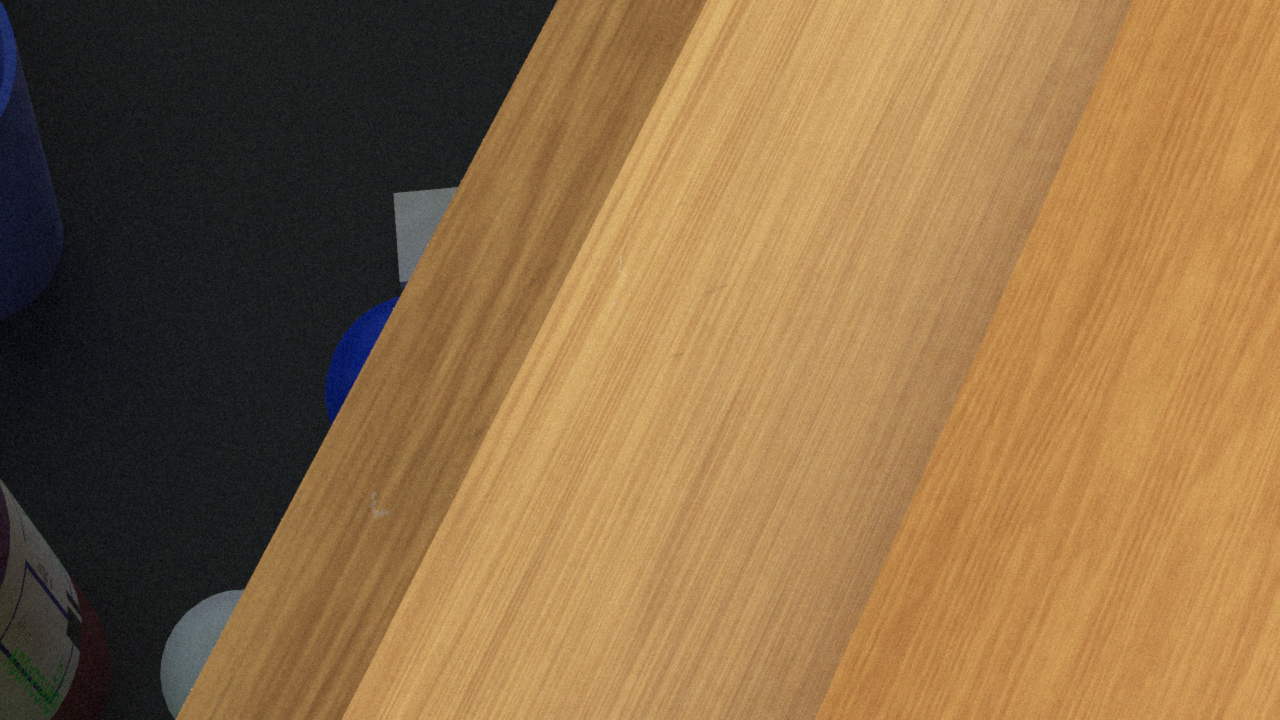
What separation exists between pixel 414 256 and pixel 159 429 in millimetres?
91

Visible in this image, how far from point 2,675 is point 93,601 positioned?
101 mm

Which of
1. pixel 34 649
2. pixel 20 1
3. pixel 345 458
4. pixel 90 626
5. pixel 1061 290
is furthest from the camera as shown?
pixel 1061 290

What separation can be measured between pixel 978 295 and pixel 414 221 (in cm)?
52.9

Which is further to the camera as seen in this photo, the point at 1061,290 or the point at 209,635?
the point at 1061,290

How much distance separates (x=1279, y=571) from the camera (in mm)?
1415

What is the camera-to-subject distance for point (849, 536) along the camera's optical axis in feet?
3.611

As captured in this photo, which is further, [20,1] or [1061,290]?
[1061,290]

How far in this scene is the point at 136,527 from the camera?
0.779 metres

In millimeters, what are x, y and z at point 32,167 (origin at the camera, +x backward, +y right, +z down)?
(-748, -169, -54)

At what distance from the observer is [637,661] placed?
2.028 ft

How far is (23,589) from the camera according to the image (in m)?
0.662

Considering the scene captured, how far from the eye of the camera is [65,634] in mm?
707

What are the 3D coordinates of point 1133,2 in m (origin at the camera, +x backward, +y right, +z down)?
(-1.541, 0.283, -0.205)

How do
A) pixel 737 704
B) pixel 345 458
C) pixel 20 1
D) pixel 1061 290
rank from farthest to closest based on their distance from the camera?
pixel 1061 290
pixel 737 704
pixel 20 1
pixel 345 458

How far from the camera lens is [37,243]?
0.780 metres

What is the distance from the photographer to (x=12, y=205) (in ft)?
2.440

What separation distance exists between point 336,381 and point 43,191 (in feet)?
0.342

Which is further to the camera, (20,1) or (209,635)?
(20,1)

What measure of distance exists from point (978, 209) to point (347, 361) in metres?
0.382

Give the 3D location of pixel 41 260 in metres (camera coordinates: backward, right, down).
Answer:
(-0.791, -0.176, -0.029)

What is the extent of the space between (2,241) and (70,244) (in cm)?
5.8

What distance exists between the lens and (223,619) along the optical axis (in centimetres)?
72.4
